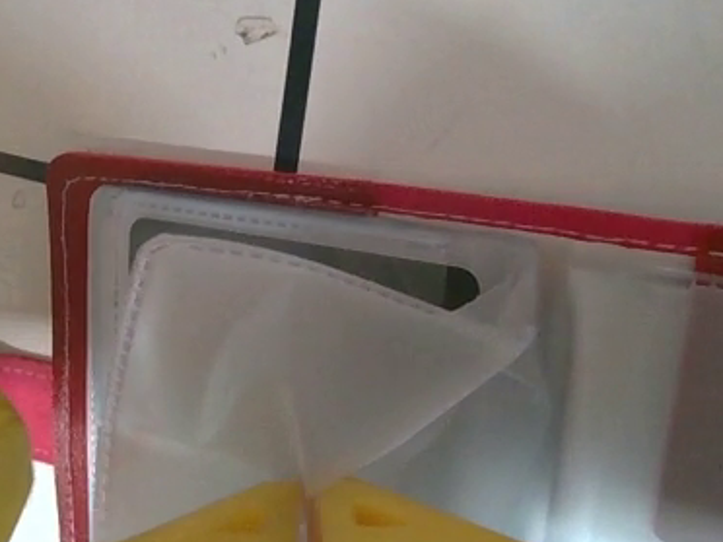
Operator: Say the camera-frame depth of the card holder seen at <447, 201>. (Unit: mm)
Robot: 112
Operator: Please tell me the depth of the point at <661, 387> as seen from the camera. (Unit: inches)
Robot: 4.2
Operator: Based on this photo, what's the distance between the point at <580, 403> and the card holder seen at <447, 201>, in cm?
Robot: 3.4
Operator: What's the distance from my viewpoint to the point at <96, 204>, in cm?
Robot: 12.8
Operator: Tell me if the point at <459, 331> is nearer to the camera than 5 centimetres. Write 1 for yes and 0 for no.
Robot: 0
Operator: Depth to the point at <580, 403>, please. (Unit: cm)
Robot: 11.1
